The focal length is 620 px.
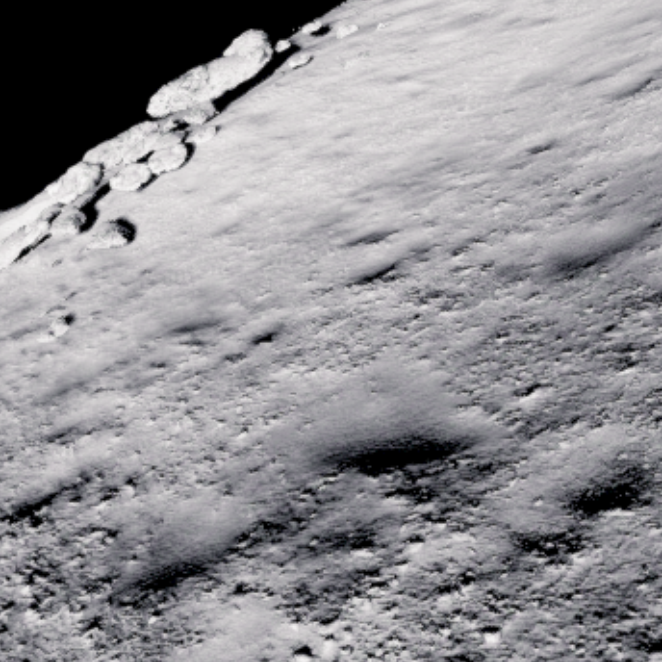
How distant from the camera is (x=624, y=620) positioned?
239 cm

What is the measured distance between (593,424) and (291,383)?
9.04ft

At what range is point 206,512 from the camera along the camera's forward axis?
435 centimetres

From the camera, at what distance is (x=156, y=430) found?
18.8 ft

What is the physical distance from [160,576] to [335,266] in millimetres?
4362

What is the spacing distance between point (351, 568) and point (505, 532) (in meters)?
0.85

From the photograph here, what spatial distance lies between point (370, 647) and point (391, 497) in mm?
1032

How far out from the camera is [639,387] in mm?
3603

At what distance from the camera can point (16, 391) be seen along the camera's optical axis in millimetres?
7840

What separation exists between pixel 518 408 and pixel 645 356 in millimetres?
802

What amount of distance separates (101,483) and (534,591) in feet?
13.0

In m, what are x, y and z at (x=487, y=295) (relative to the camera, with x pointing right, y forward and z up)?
(1.35, 5.52, 0.27)

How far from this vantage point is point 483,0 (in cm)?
1409

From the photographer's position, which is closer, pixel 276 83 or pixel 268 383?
pixel 268 383

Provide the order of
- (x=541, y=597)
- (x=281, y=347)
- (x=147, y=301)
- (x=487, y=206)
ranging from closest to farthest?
(x=541, y=597), (x=281, y=347), (x=487, y=206), (x=147, y=301)

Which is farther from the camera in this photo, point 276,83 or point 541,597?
point 276,83

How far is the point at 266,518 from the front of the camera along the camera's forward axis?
3.98 meters

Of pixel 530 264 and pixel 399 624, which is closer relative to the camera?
pixel 399 624

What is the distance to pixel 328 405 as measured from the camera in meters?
5.00

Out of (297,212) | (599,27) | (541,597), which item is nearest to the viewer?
(541,597)

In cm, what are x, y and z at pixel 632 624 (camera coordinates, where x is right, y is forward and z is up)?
(121, 236, -119)

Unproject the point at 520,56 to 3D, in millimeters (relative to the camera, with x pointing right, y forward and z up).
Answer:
(3135, 11268, 4439)

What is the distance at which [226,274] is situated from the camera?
8605mm
